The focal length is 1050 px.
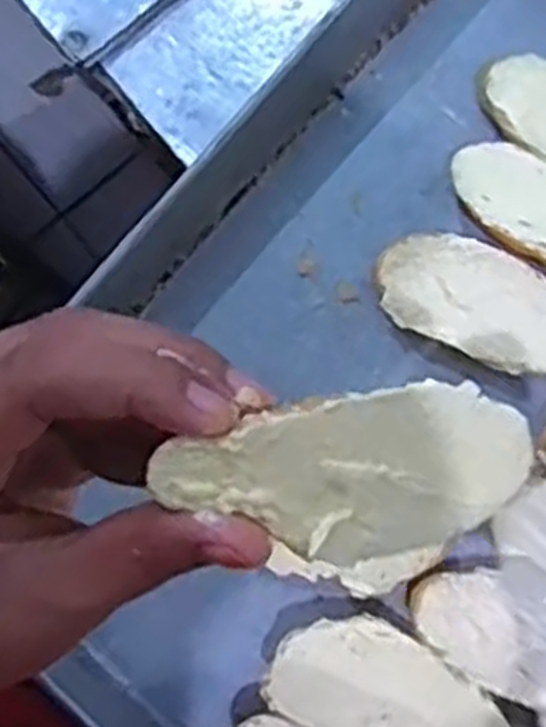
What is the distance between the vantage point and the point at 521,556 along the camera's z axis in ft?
0.85

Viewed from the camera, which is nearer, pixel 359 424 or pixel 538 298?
pixel 359 424

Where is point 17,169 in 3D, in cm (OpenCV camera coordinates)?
(-27.9, -21.6, 117.9)

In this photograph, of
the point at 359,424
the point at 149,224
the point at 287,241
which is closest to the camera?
the point at 359,424

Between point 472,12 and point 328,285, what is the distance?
0.14 m

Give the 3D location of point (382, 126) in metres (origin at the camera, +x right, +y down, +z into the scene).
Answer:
(0.048, -0.103, 0.448)

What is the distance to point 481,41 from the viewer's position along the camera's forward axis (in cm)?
44.5

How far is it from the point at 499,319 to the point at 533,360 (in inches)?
0.83

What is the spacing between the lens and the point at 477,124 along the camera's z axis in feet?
1.44

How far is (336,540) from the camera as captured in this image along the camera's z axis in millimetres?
250

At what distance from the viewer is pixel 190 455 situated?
0.789 ft

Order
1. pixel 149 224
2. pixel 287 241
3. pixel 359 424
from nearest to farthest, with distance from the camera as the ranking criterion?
pixel 359 424, pixel 149 224, pixel 287 241

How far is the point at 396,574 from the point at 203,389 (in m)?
0.20

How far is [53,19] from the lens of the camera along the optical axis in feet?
1.54

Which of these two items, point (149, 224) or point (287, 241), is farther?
point (287, 241)

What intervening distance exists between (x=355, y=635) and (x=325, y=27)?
0.765 ft

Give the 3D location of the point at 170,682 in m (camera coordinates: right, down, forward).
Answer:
(-0.039, 0.125, 0.435)

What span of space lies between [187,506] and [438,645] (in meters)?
0.19

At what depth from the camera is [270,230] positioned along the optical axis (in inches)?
17.71

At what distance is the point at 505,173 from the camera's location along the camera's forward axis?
1.375 ft

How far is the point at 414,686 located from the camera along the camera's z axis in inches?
15.66

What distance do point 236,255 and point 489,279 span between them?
0.360 feet
